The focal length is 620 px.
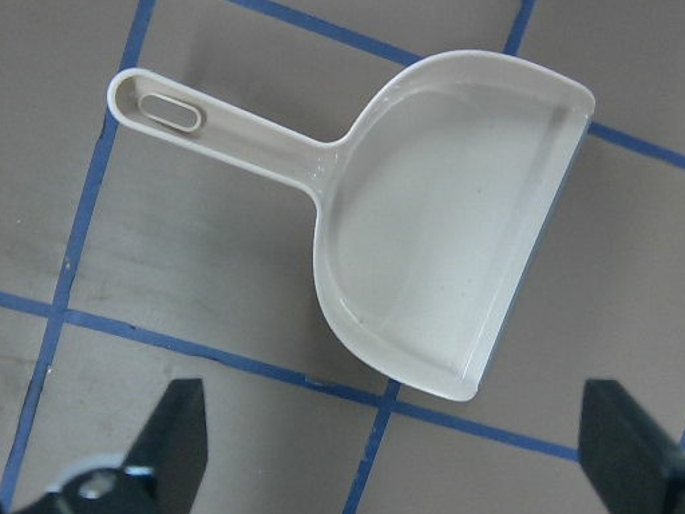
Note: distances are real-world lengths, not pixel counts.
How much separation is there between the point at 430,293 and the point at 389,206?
7.0cm

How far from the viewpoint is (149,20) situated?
0.408 m

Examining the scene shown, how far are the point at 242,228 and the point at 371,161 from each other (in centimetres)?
10.1

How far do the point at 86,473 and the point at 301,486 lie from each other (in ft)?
1.214

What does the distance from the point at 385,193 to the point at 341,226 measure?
1.56 inches

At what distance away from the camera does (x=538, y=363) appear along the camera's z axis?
1.512ft

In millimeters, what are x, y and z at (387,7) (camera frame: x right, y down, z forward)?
(31, -173, 429)

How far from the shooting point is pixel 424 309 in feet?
1.473

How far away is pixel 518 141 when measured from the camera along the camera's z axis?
0.440 meters

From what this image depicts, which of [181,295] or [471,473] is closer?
[181,295]

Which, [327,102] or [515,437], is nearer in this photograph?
[327,102]

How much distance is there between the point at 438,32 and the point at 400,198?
0.392 ft

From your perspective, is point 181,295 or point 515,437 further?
point 515,437

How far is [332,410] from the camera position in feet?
1.459

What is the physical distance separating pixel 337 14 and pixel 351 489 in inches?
13.27

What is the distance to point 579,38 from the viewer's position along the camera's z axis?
44.7cm

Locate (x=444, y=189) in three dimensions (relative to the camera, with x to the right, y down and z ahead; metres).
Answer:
(0.073, -0.049, 0.443)

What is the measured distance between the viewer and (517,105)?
0.435m

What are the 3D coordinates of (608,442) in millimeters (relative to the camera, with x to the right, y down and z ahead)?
(53, 37, 124)

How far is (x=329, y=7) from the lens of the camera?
424mm

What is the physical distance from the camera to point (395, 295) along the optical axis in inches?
17.51
